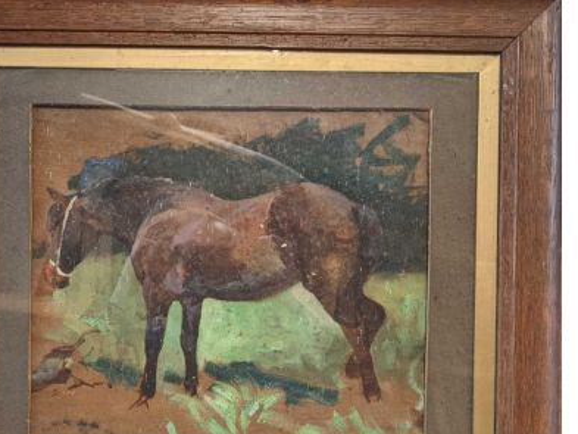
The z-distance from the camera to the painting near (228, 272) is 38.3 inches.
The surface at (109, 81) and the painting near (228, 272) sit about 7.2 inches from each other.
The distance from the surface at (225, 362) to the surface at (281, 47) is 10.2 inches.
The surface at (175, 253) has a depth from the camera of 38.2 inches.
